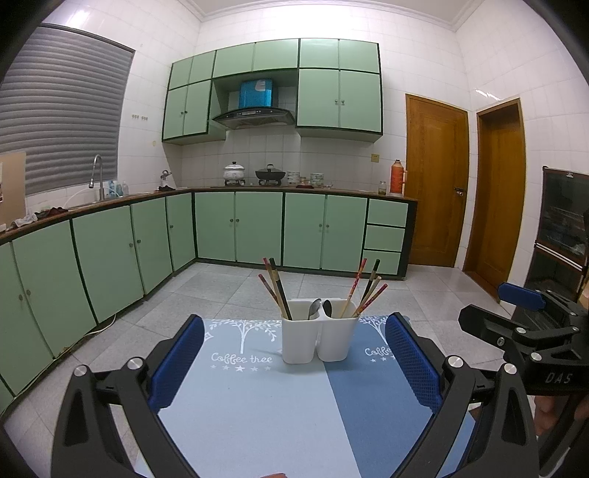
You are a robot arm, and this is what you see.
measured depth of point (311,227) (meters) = 2.00
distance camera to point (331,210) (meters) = 1.93
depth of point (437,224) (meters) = 2.31
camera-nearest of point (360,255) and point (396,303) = point (396,303)
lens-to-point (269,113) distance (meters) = 1.81
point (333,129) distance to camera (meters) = 1.84
